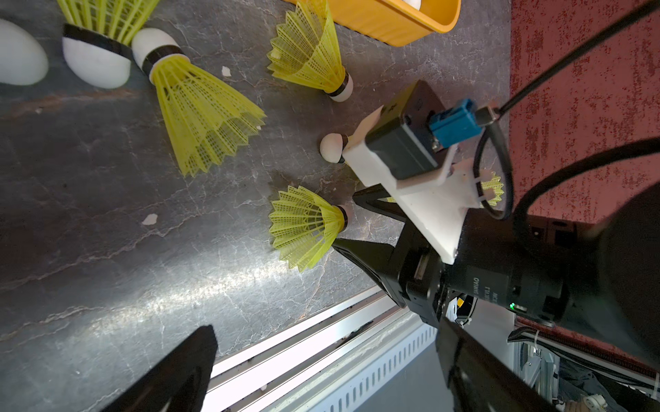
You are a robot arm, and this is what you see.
Right now, the shuttlecock at (x=211, y=117) is twelve centimetres from the gripper tips.
The forward distance from the fingertips along the approach axis to the shallow orange-yellow plastic storage box at (x=388, y=20) is twenty-one centimetres.
The gripper is lined up with the shallow orange-yellow plastic storage box at (x=388, y=20) once it moves six centimetres right and fourteen centimetres up.
